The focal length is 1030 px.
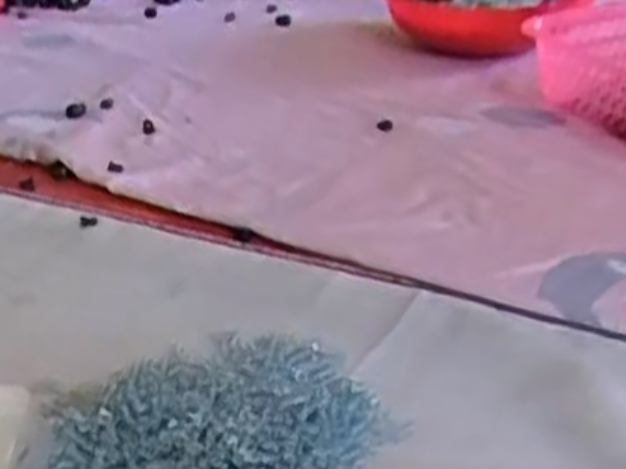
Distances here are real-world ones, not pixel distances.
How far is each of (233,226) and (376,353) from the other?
0.609 feet

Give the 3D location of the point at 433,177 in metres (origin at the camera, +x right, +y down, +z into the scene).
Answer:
(0.091, -0.044, 0.831)

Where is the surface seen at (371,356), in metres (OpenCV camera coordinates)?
(0.035, 0.076, 0.647)

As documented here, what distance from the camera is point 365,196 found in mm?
843

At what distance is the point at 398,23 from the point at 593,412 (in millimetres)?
533

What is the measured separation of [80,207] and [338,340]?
257mm

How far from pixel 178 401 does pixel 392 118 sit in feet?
1.589

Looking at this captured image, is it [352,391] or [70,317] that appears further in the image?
[70,317]

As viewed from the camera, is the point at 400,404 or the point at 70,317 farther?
the point at 70,317

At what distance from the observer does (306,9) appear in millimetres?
1195

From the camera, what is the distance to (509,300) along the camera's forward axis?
28.32 inches

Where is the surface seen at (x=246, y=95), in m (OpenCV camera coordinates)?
(-0.064, -0.131, 0.984)

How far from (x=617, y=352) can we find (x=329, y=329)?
0.175 m

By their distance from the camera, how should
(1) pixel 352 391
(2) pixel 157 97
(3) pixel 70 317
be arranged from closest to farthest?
(1) pixel 352 391, (3) pixel 70 317, (2) pixel 157 97

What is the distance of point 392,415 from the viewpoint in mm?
591

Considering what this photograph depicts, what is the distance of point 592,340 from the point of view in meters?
0.679

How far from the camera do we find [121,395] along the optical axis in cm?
53.9

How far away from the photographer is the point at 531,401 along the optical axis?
618 mm

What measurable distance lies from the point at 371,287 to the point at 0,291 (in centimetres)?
26.0

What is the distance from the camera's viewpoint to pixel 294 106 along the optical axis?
982 millimetres

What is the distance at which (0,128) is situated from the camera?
0.918m

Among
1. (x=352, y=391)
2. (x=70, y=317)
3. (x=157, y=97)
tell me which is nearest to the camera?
(x=352, y=391)
